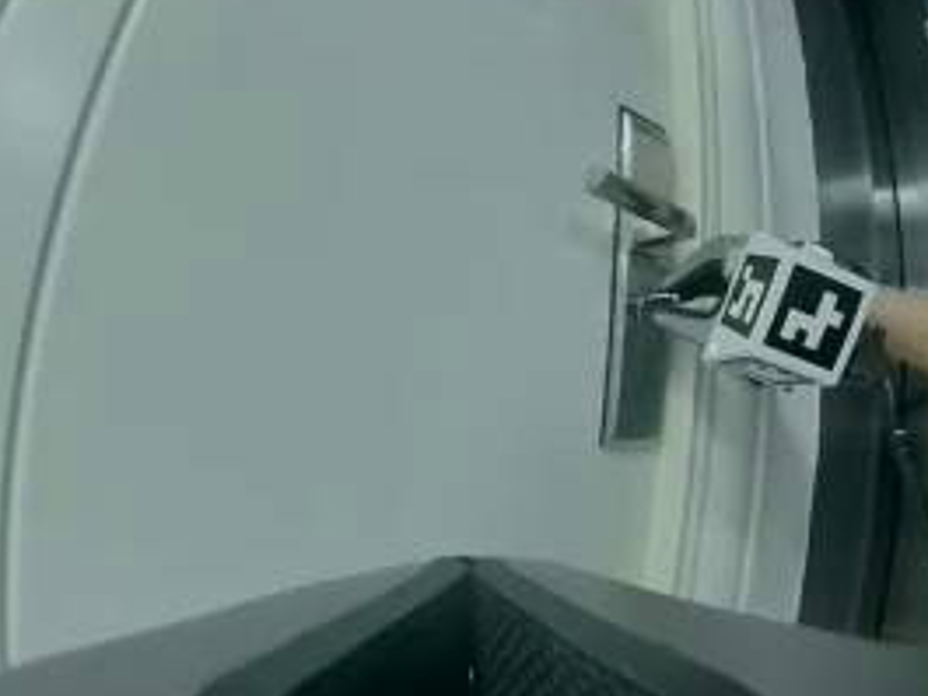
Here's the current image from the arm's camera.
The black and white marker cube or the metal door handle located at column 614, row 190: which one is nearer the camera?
The black and white marker cube.
